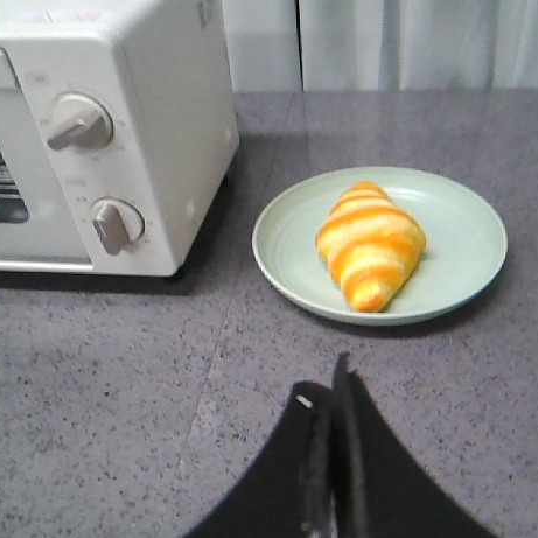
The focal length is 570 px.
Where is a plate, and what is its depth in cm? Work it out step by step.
Pixel: (463, 257)
Opposite edges: (252, 246), (507, 246)
Size in the image = 507 - 252 = 255 px
Actual size ≈ 19.2 cm
Distance from the camera = focal length * actual size / size in the image = 570 * 19.2 / 255 = 42.9 cm
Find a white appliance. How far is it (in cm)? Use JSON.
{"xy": [92, 121], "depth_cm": 33.1}
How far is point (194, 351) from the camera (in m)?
0.400
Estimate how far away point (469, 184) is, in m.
0.548
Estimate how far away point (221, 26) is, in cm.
50.1
